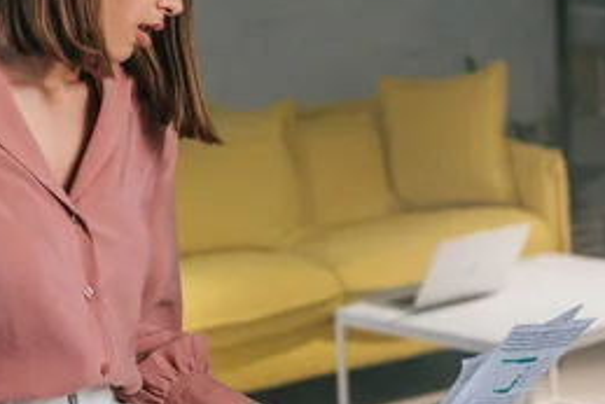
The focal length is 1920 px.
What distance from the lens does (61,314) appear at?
6.26 ft

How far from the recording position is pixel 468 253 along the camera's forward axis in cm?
417

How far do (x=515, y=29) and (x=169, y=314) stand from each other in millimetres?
4718

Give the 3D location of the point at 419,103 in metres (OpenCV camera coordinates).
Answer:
(0.32, -0.27, 5.27)

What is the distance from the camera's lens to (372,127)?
533 centimetres

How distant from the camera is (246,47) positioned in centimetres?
612

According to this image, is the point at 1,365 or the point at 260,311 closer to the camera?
the point at 1,365

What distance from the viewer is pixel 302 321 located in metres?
4.57

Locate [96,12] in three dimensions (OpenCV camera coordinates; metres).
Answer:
(-0.20, -0.19, 1.89)

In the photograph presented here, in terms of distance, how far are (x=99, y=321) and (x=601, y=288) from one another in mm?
2552

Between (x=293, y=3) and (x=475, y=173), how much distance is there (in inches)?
48.9

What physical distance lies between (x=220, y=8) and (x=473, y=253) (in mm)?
2105

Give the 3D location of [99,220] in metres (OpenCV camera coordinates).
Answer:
(-0.21, 0.02, 2.01)

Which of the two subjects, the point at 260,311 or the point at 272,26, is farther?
the point at 272,26

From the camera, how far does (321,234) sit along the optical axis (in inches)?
197

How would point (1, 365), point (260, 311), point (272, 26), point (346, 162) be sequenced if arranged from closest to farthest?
point (1, 365)
point (260, 311)
point (346, 162)
point (272, 26)

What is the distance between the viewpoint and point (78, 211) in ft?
6.47

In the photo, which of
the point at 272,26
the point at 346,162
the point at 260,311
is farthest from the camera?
the point at 272,26

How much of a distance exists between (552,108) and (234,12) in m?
1.25

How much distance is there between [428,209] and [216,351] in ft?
3.49

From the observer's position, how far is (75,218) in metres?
1.98

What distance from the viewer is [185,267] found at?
14.8ft

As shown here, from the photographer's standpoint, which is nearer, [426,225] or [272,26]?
[426,225]
